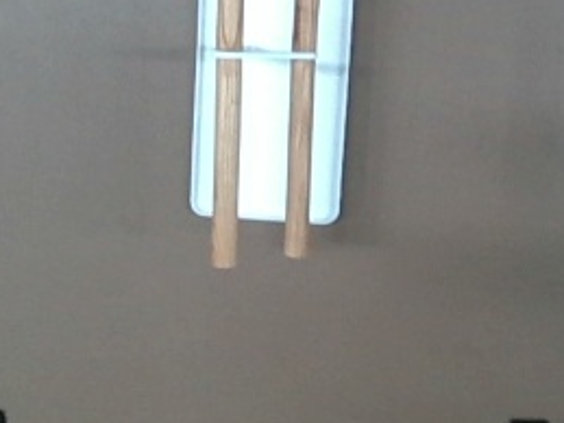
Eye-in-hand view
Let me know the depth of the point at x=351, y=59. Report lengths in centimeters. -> 58.2cm
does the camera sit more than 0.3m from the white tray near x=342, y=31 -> yes
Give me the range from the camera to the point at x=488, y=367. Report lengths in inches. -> 24.5in
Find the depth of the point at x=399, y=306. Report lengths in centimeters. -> 61.6cm
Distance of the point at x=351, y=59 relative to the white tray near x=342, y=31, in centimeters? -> 2.3cm
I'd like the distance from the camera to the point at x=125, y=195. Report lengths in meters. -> 0.612m
